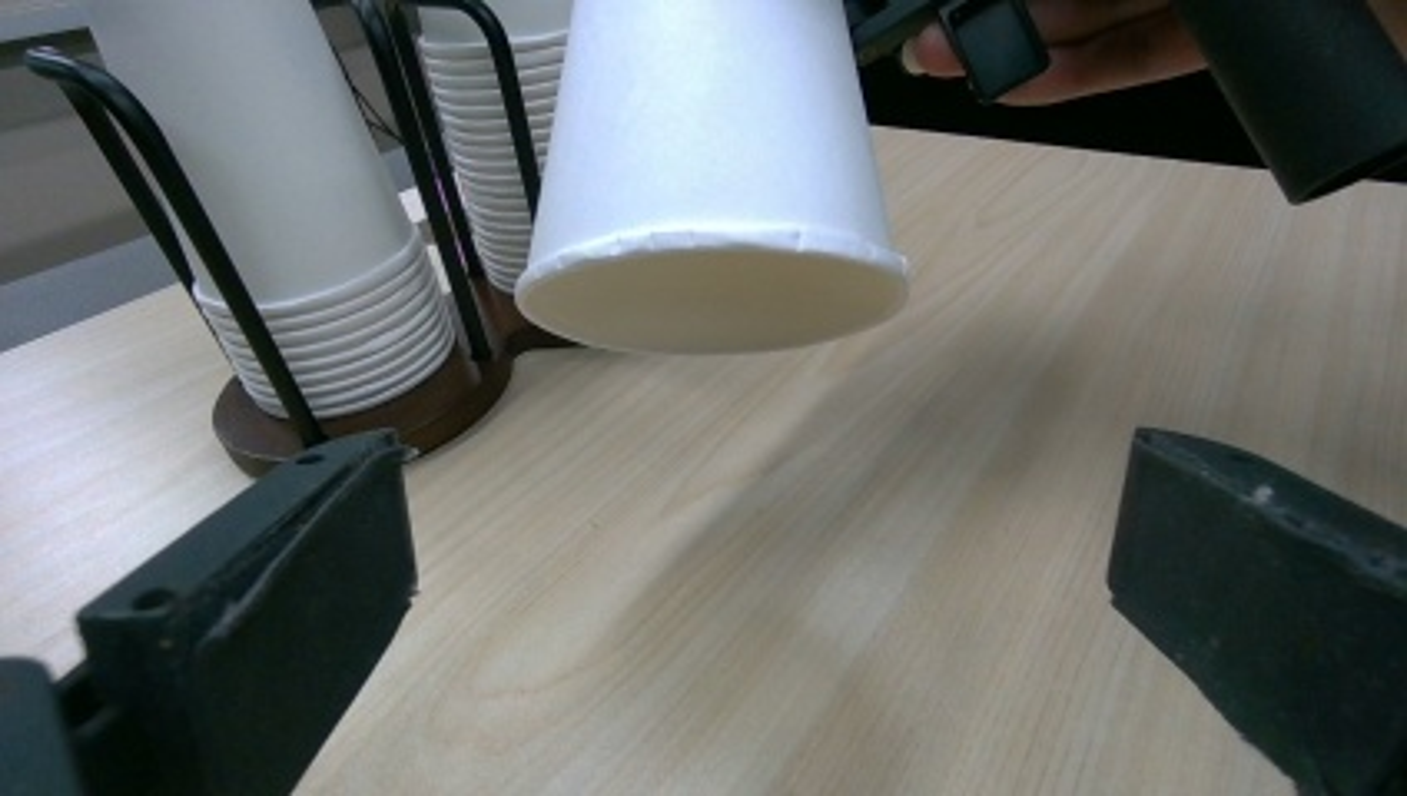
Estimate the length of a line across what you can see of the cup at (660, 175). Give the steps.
Real size ~ 6.3 cm
Endpoints: (545, 175), (874, 175)
Size in pixels = 874 - 545 = 329 px
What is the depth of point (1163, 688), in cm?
15.6
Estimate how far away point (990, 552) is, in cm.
19.0
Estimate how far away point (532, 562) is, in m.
0.201
